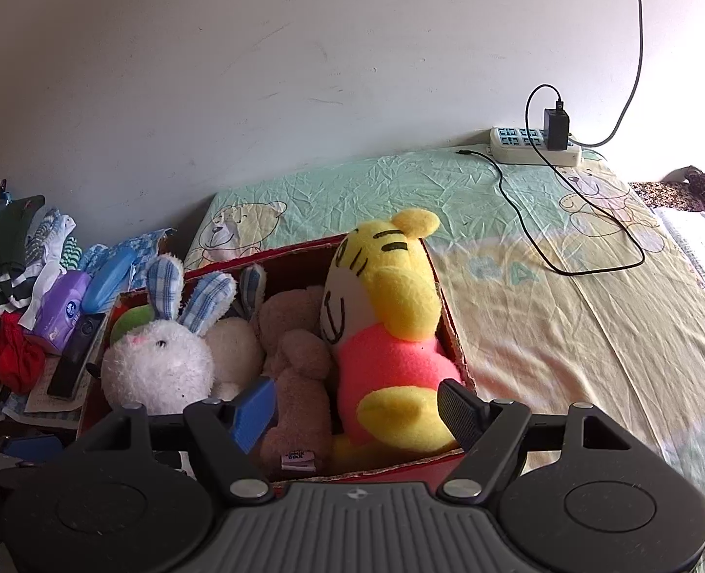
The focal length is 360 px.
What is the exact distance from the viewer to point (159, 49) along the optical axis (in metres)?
0.465

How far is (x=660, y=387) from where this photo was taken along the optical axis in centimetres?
26.5

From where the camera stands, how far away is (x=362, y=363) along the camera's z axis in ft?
0.702

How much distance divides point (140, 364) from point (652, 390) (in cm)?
44.3

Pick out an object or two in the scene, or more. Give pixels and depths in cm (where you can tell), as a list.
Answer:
- brown bear [300,362]: 23.7 cm
- red cardboard box [446,323]
- purple tissue pack [64,314]: 47.3 cm

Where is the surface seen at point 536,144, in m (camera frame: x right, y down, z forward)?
(0.324, -0.253, 0.548)

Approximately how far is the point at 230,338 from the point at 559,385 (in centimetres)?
30.1

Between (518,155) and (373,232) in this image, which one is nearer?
(373,232)

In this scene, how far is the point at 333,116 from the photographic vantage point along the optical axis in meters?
0.600

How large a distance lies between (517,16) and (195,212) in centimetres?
74.3

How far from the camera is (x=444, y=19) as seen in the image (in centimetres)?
46.6

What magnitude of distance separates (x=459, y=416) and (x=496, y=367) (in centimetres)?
25.0

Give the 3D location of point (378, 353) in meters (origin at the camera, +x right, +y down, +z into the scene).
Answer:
(0.015, 0.038, 0.207)

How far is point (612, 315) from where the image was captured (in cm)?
33.7

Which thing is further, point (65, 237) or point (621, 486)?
point (65, 237)

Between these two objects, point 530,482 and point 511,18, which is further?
point 511,18

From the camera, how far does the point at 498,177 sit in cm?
54.8

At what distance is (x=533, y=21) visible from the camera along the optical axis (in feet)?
1.473
